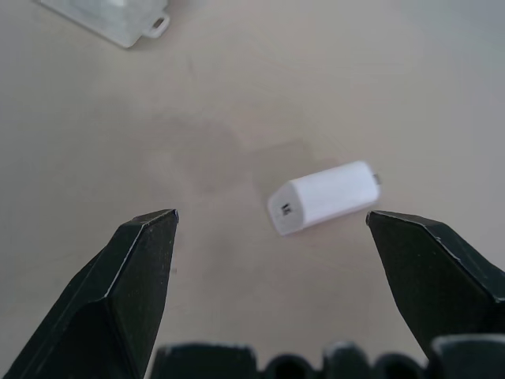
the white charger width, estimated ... 0.023 meters
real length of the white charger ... 0.058 meters
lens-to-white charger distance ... 0.144 meters
